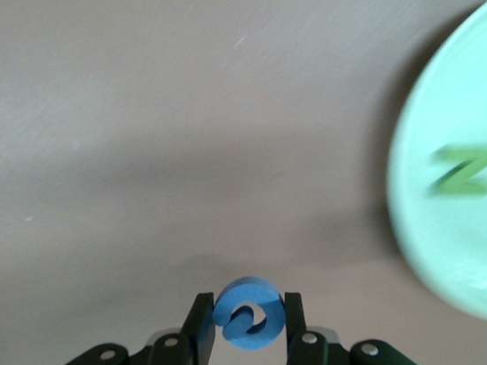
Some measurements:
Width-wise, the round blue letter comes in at 0.031 meters.
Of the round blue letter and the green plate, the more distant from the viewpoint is the green plate.
